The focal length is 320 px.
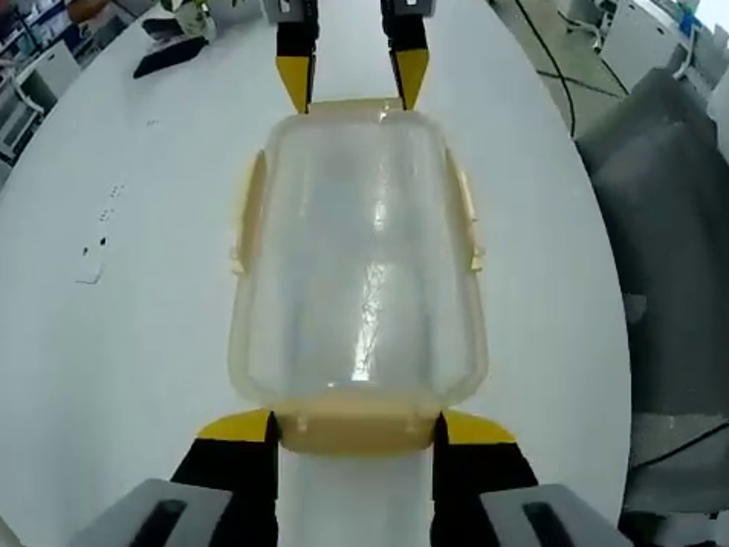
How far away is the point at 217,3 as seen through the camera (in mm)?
446

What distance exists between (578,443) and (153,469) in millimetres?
375

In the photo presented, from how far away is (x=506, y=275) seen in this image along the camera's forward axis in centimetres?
26.7

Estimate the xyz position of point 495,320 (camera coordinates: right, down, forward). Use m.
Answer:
(0.109, 0.039, 0.253)

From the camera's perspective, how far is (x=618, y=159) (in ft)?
0.957

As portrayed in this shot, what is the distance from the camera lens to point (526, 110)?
355mm

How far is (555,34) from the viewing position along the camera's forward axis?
2.092 metres

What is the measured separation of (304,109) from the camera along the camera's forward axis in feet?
0.590

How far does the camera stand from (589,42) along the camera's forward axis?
2.095 m

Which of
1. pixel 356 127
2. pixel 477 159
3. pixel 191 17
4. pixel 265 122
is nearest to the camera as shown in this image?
pixel 356 127

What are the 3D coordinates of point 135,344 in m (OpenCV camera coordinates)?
(-0.221, 0.071, 0.252)

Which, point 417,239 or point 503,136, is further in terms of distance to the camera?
point 503,136

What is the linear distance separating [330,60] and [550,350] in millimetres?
467

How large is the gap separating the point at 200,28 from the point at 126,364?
0.694 meters

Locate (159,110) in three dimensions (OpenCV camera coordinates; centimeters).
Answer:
(-32.5, -25.7, 39.1)

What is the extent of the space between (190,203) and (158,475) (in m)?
0.280

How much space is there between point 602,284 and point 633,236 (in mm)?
122

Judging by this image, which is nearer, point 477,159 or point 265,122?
point 477,159

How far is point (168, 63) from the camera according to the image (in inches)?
17.89

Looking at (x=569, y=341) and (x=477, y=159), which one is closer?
(x=569, y=341)

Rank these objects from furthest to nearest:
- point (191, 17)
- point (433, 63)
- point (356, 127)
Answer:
point (191, 17)
point (433, 63)
point (356, 127)

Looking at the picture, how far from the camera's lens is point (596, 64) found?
1907mm

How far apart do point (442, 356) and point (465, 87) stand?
0.371 metres
